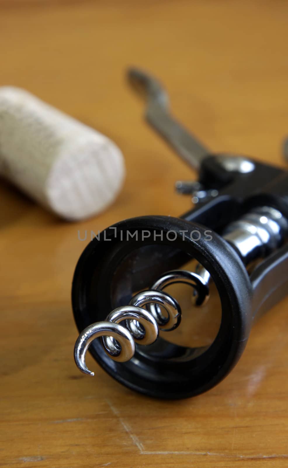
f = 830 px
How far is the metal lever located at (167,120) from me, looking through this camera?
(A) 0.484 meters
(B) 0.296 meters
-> B
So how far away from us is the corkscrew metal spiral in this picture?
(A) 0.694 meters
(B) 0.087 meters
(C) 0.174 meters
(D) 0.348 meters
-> C
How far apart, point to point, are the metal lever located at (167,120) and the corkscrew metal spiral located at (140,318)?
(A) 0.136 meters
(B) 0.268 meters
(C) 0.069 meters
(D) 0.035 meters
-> A
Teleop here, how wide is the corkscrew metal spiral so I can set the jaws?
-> 0.010 meters.
